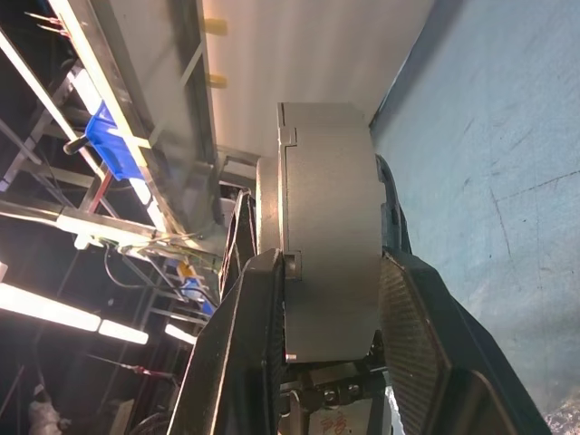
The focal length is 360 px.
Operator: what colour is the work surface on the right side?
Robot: light blue
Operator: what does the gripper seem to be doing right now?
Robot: gripping a grey, box-like metal part
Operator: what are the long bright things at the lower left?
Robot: ceiling light tubes
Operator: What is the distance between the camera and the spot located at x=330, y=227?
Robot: Approximately 9.1cm
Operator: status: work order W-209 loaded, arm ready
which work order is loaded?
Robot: W-209
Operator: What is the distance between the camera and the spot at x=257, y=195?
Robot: Approximately 11.0cm
